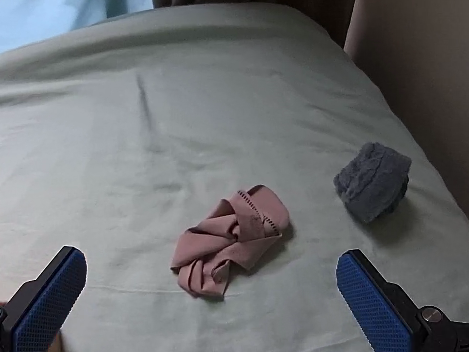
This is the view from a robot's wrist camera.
width of the pink cloth seen at (243, 226)? Round it. Reply in plain English.
It's about 0.07 m across.
